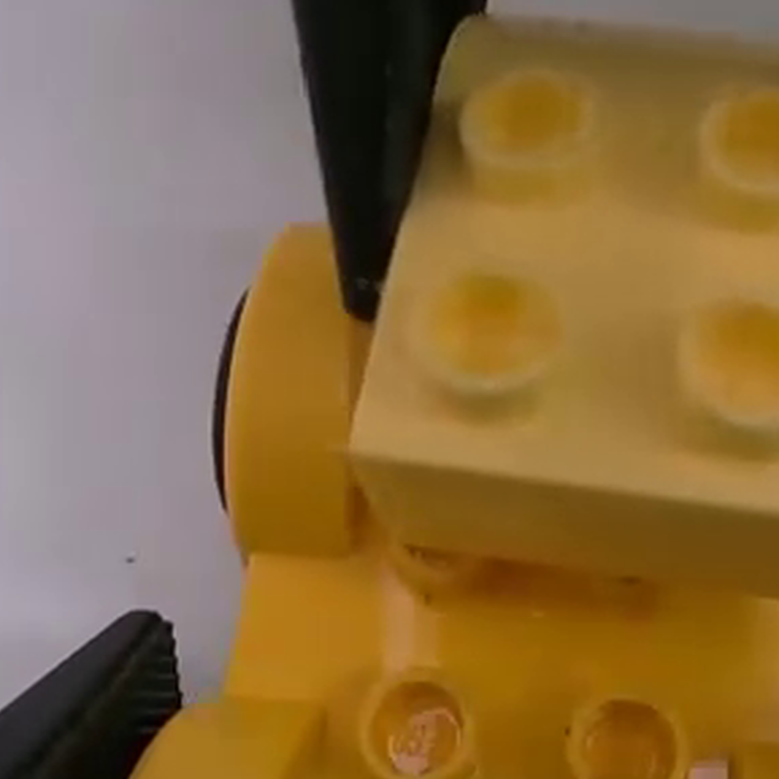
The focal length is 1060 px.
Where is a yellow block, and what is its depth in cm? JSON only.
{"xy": [620, 377], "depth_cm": 6.8}
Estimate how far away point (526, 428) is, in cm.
6.7
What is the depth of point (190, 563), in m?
0.115
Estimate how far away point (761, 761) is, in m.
0.076
